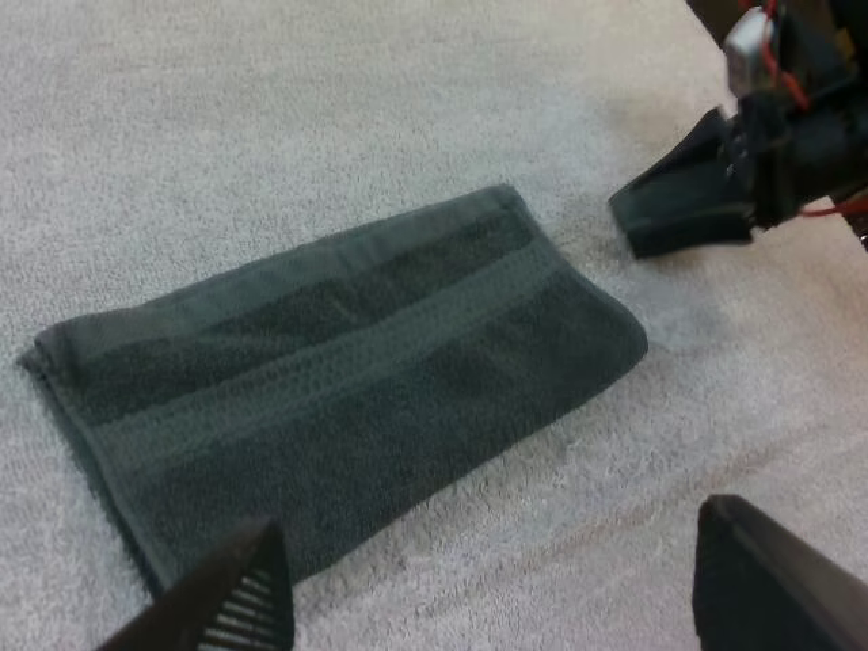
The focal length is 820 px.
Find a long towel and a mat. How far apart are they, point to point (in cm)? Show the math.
Long towel: pixel (353, 392), depth ≈ 37.7 cm
Mat: pixel (271, 122), depth ≈ 43.8 cm
Difference across the image ≈ 14.7 cm
Depth difference = 43.8 - 37.7 = 6.1 cm
Straight-line distance = √(difference across the image² + depth difference²) = √(14.7² + 6.1²) = 15.9 cm
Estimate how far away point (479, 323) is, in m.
0.43
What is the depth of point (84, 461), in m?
0.32
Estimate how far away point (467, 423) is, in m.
0.40
